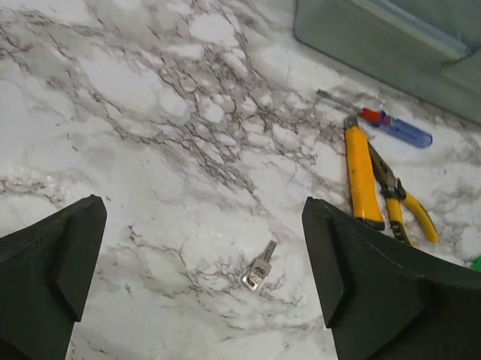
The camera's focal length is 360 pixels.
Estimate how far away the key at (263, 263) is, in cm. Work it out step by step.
Physical size ≈ 5.4 cm
Edge pixels: (246, 286), (277, 245)
Size in pixels = √((277 − 246)² + (286 − 245)²) = 51 px
Distance from the camera = focal length × physical size / size in pixels = 360 × 5.4 / 51 = 38.1 cm
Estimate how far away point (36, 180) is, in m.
0.31
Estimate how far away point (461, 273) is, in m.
0.07
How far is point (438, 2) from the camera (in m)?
0.35
